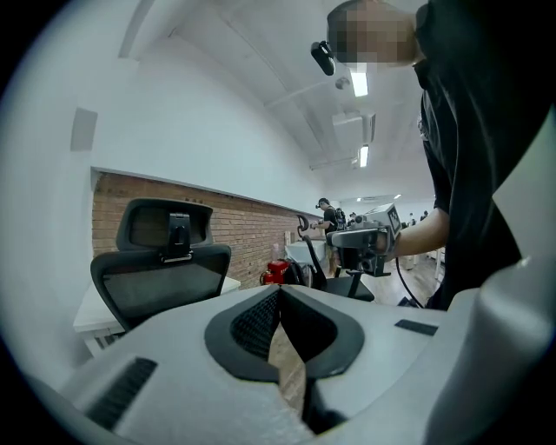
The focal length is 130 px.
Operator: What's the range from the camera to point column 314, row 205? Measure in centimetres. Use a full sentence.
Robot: The range from the camera to point column 314, row 205 is 374 centimeters.
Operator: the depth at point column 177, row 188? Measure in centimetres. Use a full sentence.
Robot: Point column 177, row 188 sits 93 centimeters from the camera.
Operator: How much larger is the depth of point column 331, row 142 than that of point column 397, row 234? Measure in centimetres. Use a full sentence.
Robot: Along the viewing axis, point column 331, row 142 lies beyond point column 397, row 234 by 273 centimeters.
